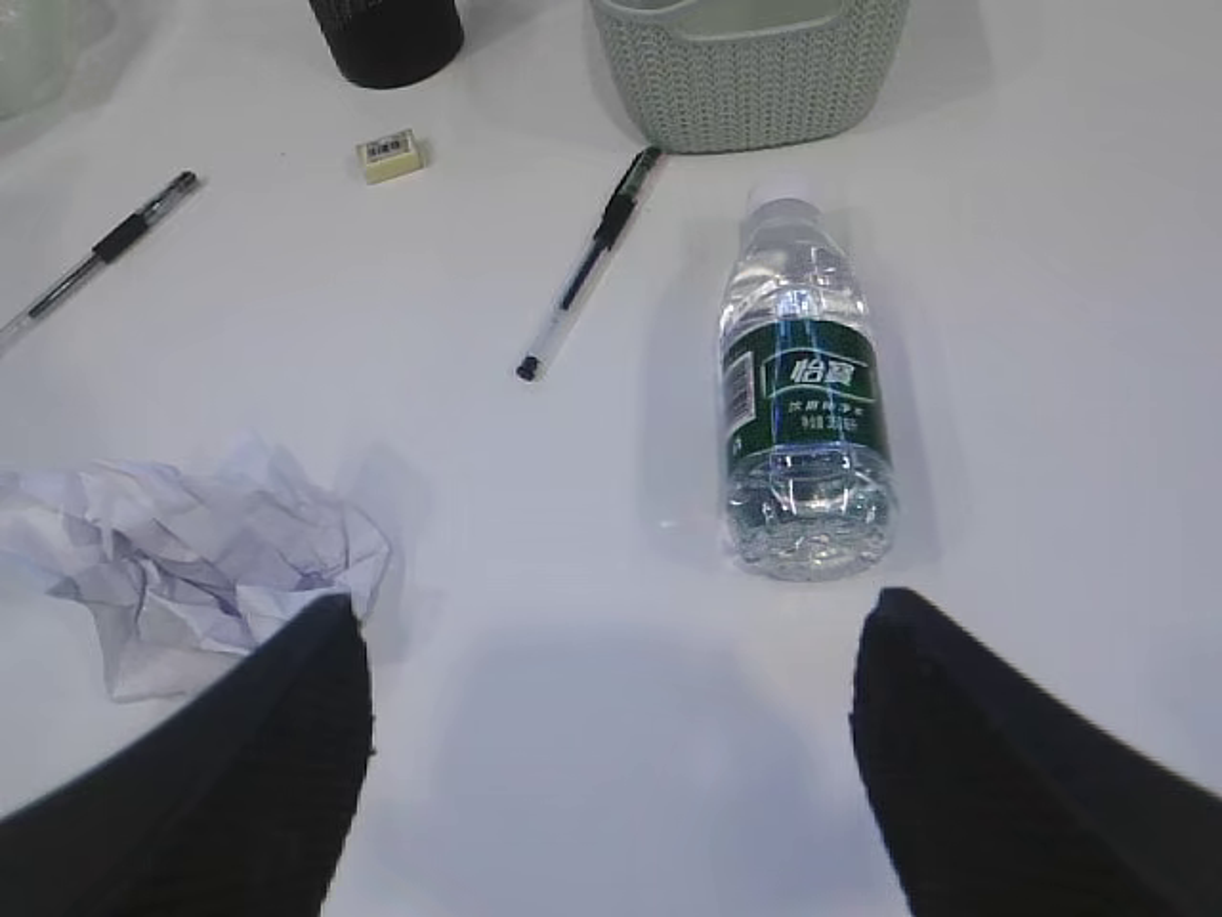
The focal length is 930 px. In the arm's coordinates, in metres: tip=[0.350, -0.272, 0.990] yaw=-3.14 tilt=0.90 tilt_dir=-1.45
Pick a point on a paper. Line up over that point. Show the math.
Paper: pixel (182, 554)
Spot straight below the gripper: (689, 792)
Offset right in the picture ≈ -0.168 m
Offset up in the picture ≈ 0.076 m
Picture right, in the arm's axes = (cos(yaw), sin(yaw)) = (cos(-3.14), sin(-3.14)) = (-1.000, -0.002)
Picture up, in the arm's axes = (-sin(yaw), cos(yaw)) = (0.002, -1.000)
Move = offset right * picture right + offset up * picture up = -0.168 * (-1.000, -0.002) + 0.076 * (0.002, -1.000) = (0.168, -0.076) m
Goal = tip + move = (0.350, -0.272) + (0.168, -0.076) = (0.518, -0.348) m
Length of the move = sqrt(0.168^2 + (-0.076)^2) = 0.184 m
Lined up before moving (within 0.02 m)? 0.184 >= 0.02, so no
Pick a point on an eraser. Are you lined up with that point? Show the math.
Eraser: pixel (388, 155)
Spot straight below the gripper: (689, 792)
Offset right in the picture ≈ -0.146 m
Offset up in the picture ≈ 0.326 m
Picture right, in the arm's axes = (cos(yaw), sin(yaw)) = (cos(-3.14), sin(-3.14)) = (-1.000, -0.002)
Picture up, in the arm's axes = (-sin(yaw), cos(yaw)) = (0.002, -1.000)
Move = offset right * picture right + offset up * picture up = -0.146 * (-1.000, -0.002) + 0.326 * (0.002, -1.000) = (0.147, -0.326) m
Goal = tip + move = (0.350, -0.272) + (0.147, -0.326) = (0.497, -0.598) m
Length of the move = sqrt(0.147^2 + (-0.326)^2) = 0.358 m
Lined up (within 0.02 m)? 0.358 >= 0.02, so no
